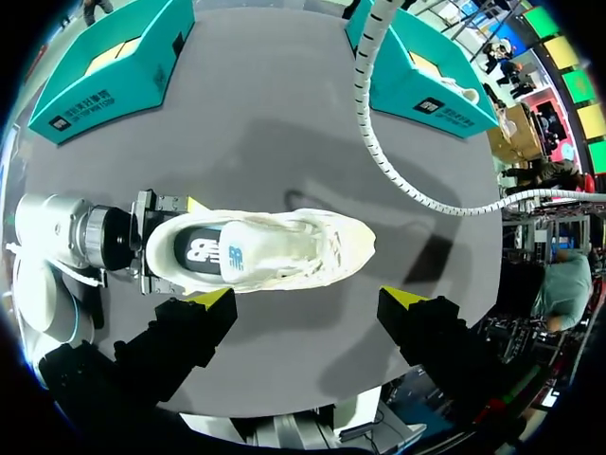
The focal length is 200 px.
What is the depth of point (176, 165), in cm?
25.3
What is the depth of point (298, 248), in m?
0.217
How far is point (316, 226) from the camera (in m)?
0.224
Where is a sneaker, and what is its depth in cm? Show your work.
Location: (275, 252)
Edge pixels: (260, 212), (260, 290)
Apparent size = 290 - 212 = 78 px
Physical size ~ 8.1 cm
Distance = focal length * physical size / apparent size = 200 * 8.1 / 78 = 20.8 cm
